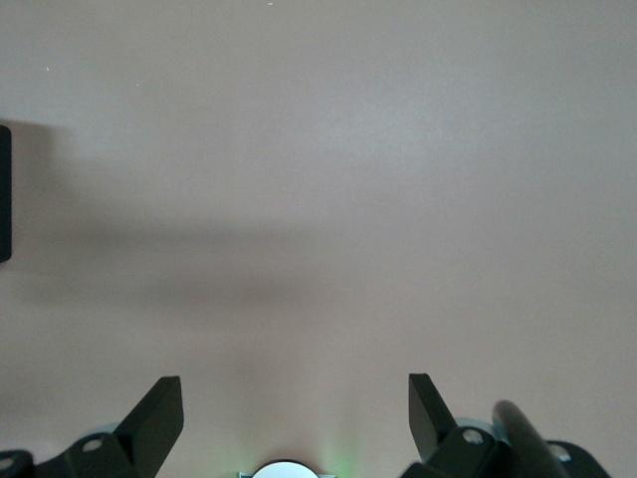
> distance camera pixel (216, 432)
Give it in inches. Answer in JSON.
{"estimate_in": 28.2}
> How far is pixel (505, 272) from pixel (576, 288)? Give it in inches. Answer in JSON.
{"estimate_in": 5.2}
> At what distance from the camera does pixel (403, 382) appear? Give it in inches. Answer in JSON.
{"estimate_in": 27.5}
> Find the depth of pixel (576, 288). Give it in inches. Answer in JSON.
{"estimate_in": 26.3}
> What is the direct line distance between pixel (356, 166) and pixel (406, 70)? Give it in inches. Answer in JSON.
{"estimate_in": 6.7}
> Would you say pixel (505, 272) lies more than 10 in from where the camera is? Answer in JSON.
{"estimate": true}
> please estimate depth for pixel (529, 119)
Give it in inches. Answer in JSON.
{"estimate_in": 24.4}
